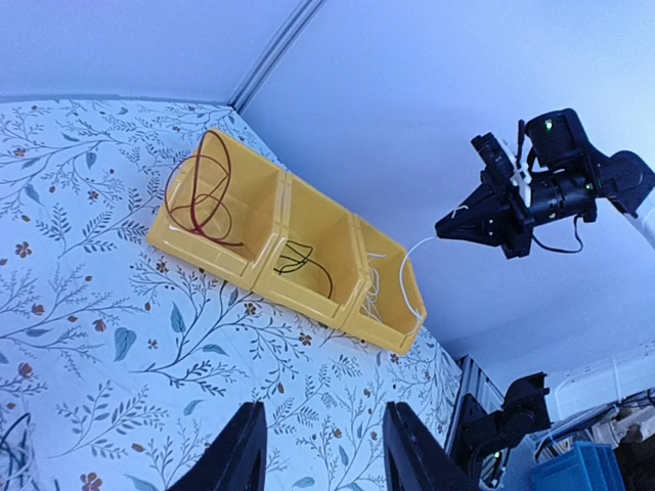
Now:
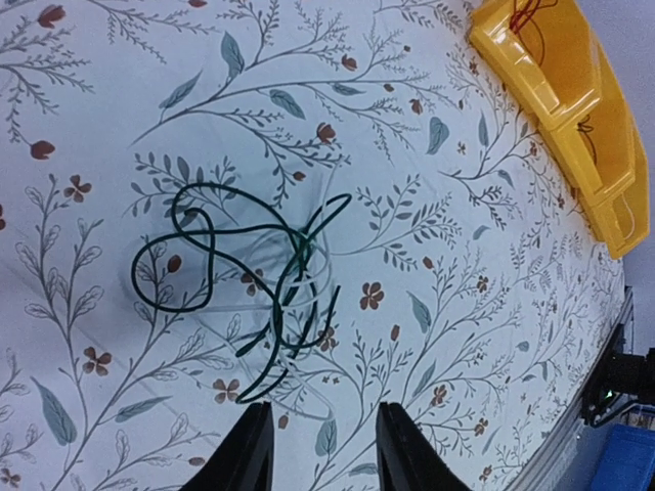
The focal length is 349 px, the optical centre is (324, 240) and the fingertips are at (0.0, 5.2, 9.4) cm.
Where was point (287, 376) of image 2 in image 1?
out of view
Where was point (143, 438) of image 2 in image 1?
out of view
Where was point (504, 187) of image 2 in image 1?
[213, 359]
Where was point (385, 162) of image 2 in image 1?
[76, 379]
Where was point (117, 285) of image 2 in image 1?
out of view
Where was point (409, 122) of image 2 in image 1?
[94, 340]
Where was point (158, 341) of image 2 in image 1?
out of view
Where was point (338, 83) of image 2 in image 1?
[30, 328]
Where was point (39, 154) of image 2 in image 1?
out of view
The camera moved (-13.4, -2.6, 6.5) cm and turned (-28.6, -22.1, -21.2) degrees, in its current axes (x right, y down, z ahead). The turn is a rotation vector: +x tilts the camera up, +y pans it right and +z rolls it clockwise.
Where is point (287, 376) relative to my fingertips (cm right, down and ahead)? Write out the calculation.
In image 1: out of view, so can't triangulate
Depth by eye ≈ 16.6 cm
Right of the camera ≈ -1.9 cm
Down from the camera ≈ 6.8 cm
Offset = (right, down, depth) − fingertips = (-1.9, 6.8, 16.6) − (0.0, 5.2, 9.4) = (-1.9, 1.6, 7.2) cm
Would closing now pinch that exact spot? no
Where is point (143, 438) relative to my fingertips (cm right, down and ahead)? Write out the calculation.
In image 1: out of view, so can't triangulate
Depth by eye ≈ 13.0 cm
Right of the camera ≈ -8.4 cm
Down from the camera ≈ 9.2 cm
Offset = (right, down, depth) − fingertips = (-8.4, 9.2, 13.0) − (0.0, 5.2, 9.4) = (-8.4, 4.0, 3.6) cm
Would closing now pinch that exact spot? no
